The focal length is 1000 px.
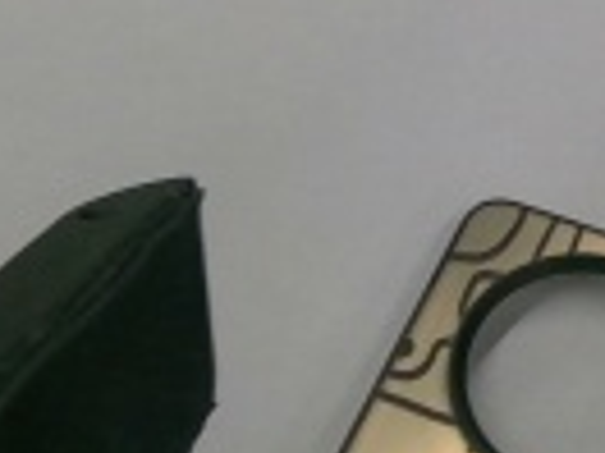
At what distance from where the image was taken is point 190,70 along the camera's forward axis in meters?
0.279

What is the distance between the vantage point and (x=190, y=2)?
11.61 inches

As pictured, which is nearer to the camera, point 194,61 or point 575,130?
point 575,130

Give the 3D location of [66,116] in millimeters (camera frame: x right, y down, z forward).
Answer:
(-60, -29, 277)

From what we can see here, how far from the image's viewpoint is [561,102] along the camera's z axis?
0.252 metres

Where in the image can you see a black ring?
(593, 336)

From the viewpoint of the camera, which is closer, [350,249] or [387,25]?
[350,249]

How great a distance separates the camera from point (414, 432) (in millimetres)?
200

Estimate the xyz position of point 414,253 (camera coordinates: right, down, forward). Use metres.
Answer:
(0.027, 0.006, 0.235)

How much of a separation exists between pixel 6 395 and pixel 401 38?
0.714 ft

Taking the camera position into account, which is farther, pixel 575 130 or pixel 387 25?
pixel 387 25

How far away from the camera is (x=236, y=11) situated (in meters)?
0.290

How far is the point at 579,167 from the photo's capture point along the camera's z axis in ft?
0.787

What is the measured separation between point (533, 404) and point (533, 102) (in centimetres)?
8.4

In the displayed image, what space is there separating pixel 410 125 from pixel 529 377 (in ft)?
0.250

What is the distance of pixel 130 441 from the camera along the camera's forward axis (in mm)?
87

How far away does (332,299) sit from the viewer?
23.2cm
